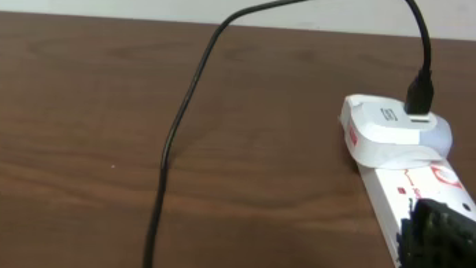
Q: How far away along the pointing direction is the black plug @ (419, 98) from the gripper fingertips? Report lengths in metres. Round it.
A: 0.22 m
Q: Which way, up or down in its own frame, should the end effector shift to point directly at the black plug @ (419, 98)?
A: down
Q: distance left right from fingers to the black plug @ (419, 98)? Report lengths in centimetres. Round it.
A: right 18 cm
